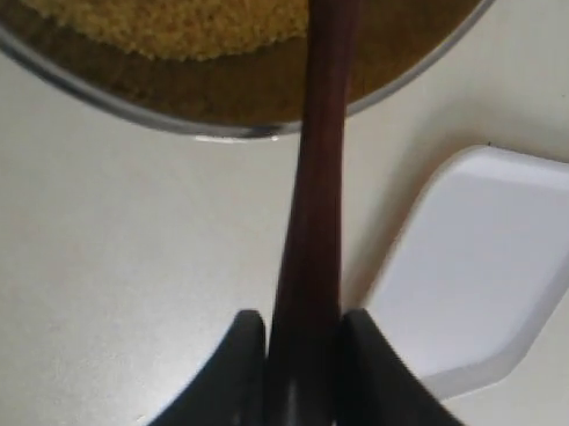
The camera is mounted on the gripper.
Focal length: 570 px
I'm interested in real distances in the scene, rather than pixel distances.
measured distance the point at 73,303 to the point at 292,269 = 11.0 cm
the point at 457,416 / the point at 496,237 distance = 21.9 cm
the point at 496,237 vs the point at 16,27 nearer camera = the point at 16,27
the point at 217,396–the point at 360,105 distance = 6.6 cm
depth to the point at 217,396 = 8.4 cm
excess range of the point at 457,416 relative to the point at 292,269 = 39.2 cm
